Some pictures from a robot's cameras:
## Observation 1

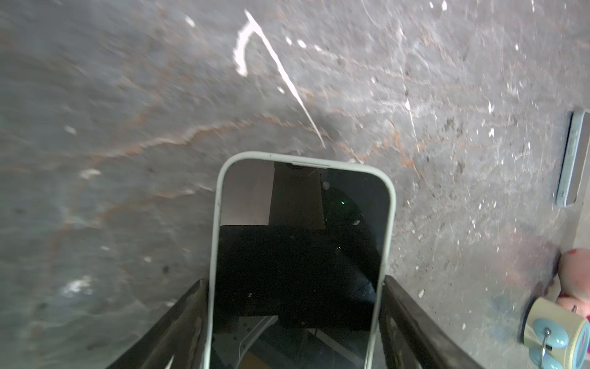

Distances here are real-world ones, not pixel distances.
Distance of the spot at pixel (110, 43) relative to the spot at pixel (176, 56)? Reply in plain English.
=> The segment joining the spot at pixel (176, 56) and the spot at pixel (110, 43) has a length of 2.0 cm.
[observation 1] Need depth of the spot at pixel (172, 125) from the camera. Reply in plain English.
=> The depth at the spot at pixel (172, 125) is 8.3 cm.
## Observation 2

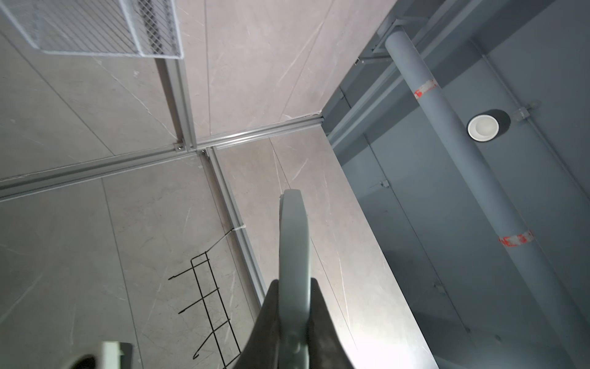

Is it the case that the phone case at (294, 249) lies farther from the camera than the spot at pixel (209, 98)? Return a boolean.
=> False
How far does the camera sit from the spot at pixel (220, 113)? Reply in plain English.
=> The spot at pixel (220, 113) has a depth from the camera of 59.1 cm.
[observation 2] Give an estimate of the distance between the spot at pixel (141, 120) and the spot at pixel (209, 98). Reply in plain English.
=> As the crow flies, the spot at pixel (141, 120) to the spot at pixel (209, 98) is 16.6 cm.
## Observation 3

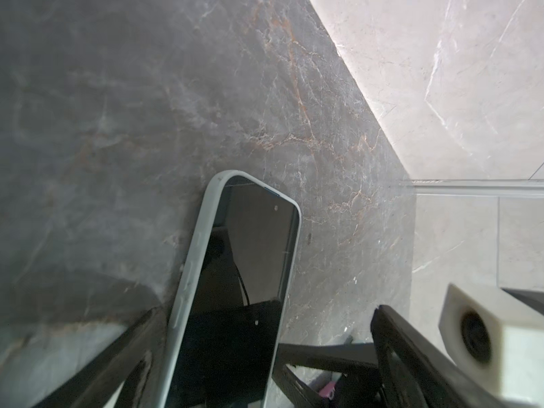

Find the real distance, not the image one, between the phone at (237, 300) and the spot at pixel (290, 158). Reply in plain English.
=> From the phone at (237, 300) to the spot at pixel (290, 158) it is 9.6 cm.
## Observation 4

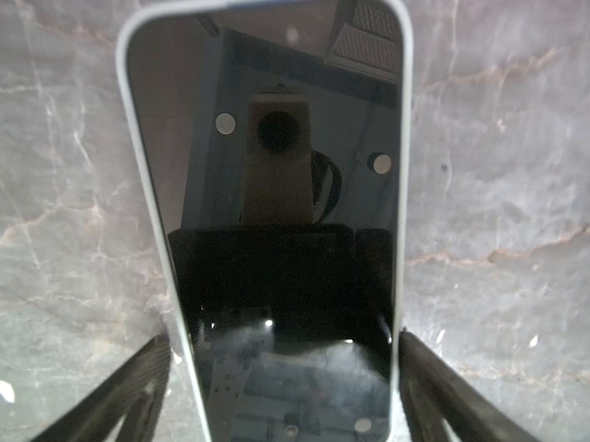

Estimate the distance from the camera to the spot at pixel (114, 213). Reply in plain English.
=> The spot at pixel (114, 213) has a depth from the camera of 8.0 cm.
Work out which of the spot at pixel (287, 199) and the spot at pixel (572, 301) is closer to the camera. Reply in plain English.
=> Between the spot at pixel (572, 301) and the spot at pixel (287, 199), the nearer to the camera turns out to be the spot at pixel (287, 199).
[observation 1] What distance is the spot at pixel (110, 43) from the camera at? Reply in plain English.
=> The distance between the lens and the spot at pixel (110, 43) is 7.1 cm.
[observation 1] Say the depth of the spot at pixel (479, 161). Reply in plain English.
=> The camera is separated from the spot at pixel (479, 161) by 20.7 cm.
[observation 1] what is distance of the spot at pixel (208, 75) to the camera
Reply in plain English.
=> The estimated depth of the spot at pixel (208, 75) from the camera is 8.7 cm.
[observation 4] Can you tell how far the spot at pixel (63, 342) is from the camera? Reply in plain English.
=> Looking through the camera, the spot at pixel (63, 342) is about 9.2 cm away.
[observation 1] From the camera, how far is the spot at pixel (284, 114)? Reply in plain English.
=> From the lens, the spot at pixel (284, 114) is about 10.4 cm away.
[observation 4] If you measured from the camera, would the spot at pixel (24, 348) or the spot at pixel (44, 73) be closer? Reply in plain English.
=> Weighing the spot at pixel (24, 348) against the spot at pixel (44, 73) for camera distance, the nearer is the spot at pixel (44, 73).
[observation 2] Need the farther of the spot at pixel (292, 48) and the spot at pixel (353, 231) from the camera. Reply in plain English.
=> Of the spot at pixel (292, 48) and the spot at pixel (353, 231), the one farther from the camera is the spot at pixel (353, 231).
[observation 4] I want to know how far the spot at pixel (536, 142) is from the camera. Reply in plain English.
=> Along the camera's viewing axis, the spot at pixel (536, 142) is 8.5 cm out.
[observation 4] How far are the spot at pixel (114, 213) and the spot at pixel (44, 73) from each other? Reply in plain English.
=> distance from the spot at pixel (114, 213) to the spot at pixel (44, 73) is roughly 4.2 cm
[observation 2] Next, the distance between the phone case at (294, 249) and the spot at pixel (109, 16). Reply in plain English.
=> The 3D distance between the phone case at (294, 249) and the spot at pixel (109, 16) comes to 33.2 cm.
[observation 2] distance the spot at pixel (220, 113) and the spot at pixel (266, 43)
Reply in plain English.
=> Straight-line distance, the spot at pixel (220, 113) to the spot at pixel (266, 43): 23.2 cm.
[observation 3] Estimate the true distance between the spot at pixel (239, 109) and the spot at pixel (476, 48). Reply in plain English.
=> A straight line from the spot at pixel (239, 109) to the spot at pixel (476, 48) would be 27.0 cm long.
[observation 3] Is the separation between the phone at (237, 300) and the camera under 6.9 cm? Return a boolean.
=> False
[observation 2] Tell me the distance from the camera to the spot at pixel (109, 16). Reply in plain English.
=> The range from the camera to the spot at pixel (109, 16) is 23.7 cm.
